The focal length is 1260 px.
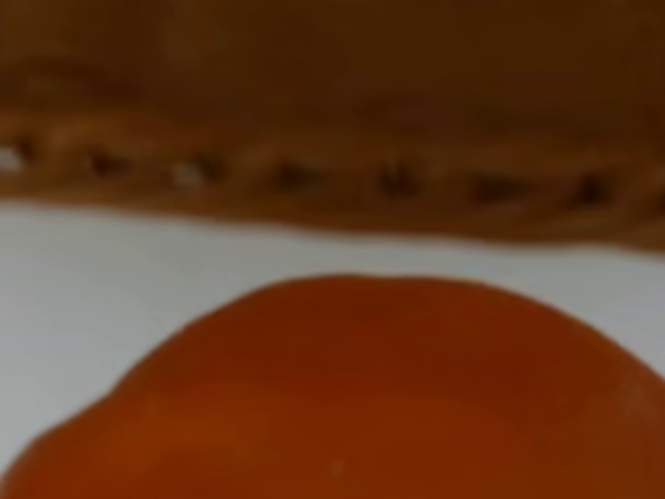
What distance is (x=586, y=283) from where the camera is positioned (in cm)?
26.0

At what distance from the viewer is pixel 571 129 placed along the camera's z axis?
194 mm

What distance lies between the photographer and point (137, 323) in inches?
9.87

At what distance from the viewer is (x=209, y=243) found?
0.819 ft

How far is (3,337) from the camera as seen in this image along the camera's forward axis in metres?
0.248

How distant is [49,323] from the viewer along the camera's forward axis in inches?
9.78

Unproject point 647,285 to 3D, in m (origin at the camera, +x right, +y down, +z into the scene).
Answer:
(0.065, 0.007, 0.262)

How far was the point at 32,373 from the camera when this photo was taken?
250mm

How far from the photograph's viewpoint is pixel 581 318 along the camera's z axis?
26.3cm

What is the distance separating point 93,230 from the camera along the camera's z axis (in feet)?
0.808
